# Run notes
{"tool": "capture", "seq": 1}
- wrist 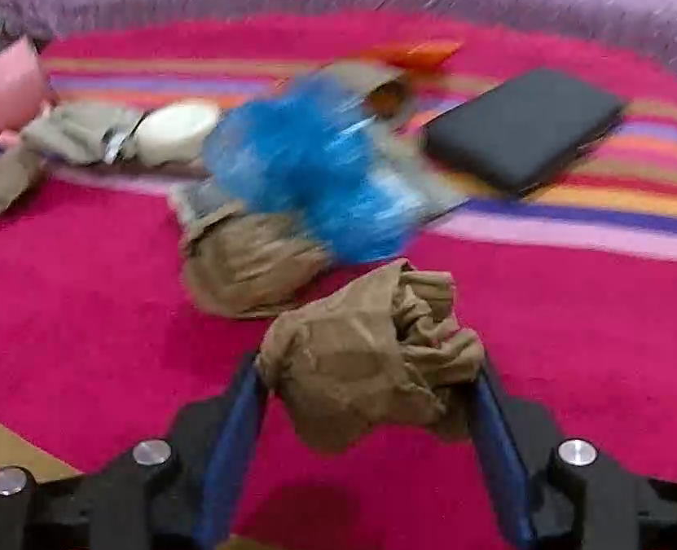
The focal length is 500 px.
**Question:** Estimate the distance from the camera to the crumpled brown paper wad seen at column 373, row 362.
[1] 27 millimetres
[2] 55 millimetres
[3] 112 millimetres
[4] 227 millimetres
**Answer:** [3]

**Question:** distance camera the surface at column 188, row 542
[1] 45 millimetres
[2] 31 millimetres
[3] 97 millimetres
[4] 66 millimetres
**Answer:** [4]

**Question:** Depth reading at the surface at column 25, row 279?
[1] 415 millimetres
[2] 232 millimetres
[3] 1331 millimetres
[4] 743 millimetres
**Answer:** [2]

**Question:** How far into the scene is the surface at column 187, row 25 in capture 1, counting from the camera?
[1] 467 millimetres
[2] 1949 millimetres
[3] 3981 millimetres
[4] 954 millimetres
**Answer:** [1]

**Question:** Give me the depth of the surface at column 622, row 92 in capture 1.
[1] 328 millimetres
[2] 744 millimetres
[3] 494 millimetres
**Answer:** [1]

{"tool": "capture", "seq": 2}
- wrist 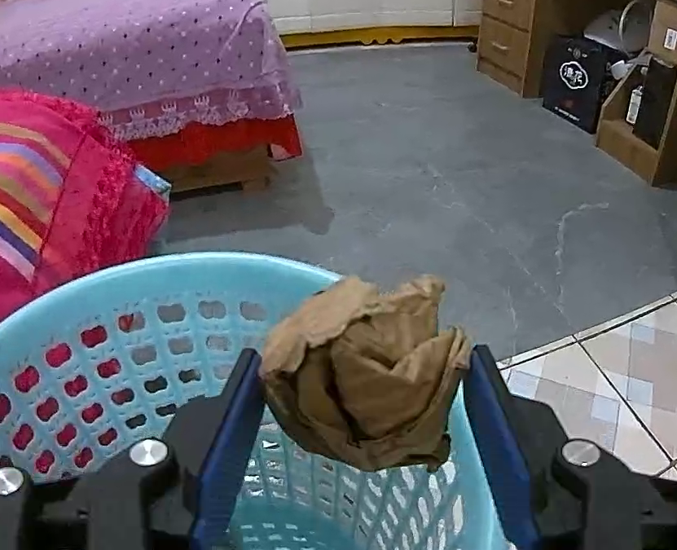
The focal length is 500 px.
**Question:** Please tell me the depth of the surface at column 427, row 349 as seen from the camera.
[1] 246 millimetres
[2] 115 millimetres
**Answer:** [2]

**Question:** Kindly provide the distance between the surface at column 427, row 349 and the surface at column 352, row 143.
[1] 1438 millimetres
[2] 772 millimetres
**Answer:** [1]

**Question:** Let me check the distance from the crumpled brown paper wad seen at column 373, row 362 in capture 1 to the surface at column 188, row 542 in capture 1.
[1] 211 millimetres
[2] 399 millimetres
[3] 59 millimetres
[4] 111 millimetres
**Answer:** [3]

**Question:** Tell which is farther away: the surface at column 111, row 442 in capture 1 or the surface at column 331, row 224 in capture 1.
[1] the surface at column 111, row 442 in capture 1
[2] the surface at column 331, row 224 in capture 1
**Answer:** [2]

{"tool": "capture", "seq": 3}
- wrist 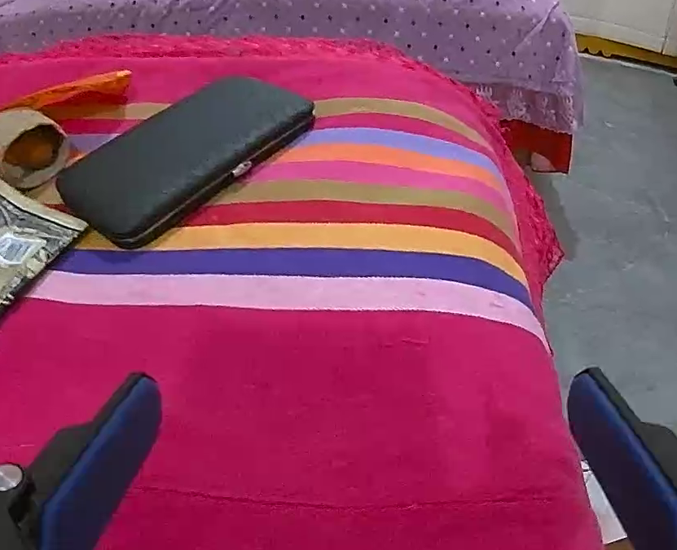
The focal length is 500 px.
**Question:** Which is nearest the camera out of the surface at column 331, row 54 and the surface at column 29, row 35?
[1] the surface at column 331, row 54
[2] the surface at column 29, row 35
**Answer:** [1]

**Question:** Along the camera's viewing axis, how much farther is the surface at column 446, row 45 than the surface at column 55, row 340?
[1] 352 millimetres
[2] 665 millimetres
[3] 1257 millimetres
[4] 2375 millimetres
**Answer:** [2]

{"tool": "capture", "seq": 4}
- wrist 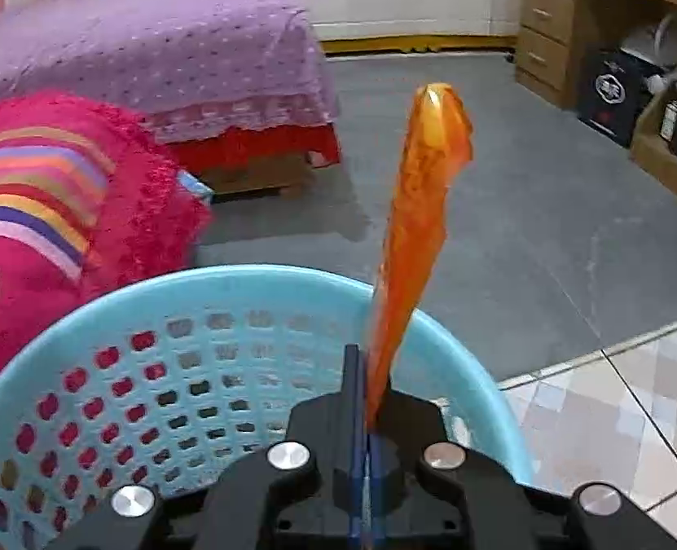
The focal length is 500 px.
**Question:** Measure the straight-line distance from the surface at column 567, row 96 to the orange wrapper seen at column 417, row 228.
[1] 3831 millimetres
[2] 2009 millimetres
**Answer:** [2]

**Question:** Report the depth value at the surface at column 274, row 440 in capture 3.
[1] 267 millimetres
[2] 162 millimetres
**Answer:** [2]

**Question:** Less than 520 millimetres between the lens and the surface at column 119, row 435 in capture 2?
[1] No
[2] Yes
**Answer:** [2]

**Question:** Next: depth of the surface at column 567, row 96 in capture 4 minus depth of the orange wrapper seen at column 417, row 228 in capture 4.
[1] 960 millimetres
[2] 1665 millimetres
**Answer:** [2]

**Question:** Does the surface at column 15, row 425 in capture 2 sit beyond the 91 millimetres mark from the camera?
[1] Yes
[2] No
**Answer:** [1]

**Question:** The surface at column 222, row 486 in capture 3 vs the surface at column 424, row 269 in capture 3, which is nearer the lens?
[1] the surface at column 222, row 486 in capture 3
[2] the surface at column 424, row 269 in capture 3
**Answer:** [1]

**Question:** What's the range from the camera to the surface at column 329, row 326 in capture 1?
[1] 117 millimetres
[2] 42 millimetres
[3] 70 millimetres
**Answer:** [1]

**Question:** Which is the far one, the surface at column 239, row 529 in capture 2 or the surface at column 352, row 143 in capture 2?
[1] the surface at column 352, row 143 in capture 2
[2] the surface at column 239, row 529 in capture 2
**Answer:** [1]

